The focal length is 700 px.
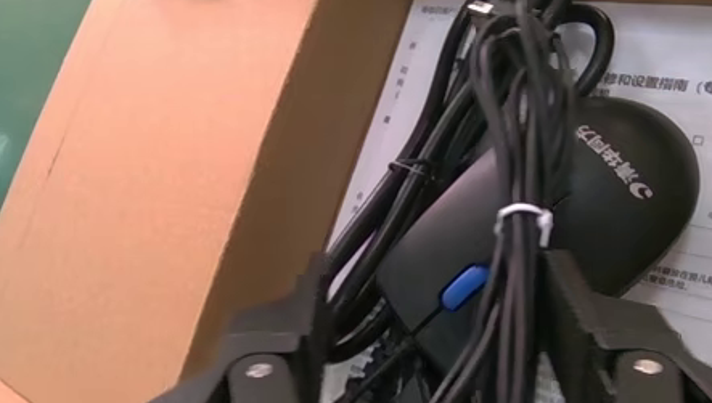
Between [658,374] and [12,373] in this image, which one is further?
[12,373]

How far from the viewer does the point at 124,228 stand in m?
0.283

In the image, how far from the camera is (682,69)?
24.2cm

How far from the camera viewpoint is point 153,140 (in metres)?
0.297

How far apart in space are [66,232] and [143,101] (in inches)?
2.65

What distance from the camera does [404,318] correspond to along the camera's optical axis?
0.210 m

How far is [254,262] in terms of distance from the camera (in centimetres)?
24.9

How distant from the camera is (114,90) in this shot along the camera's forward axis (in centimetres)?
34.1

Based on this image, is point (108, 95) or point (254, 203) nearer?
point (254, 203)

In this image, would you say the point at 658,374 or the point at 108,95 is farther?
the point at 108,95

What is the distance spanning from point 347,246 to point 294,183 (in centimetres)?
3.8

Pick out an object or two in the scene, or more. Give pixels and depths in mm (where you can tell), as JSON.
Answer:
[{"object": "tied black cable", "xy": [516, 105]}, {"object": "black mouse", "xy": [627, 177], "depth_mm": 206}]

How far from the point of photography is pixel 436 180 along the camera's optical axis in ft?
0.784

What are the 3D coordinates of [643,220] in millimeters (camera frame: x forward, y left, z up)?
(204, -85, -6)

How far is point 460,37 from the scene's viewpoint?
10.79 inches

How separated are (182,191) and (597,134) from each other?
0.492ft

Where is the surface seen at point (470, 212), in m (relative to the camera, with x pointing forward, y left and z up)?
(0.206, -0.034, -0.004)

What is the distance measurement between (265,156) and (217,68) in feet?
0.192
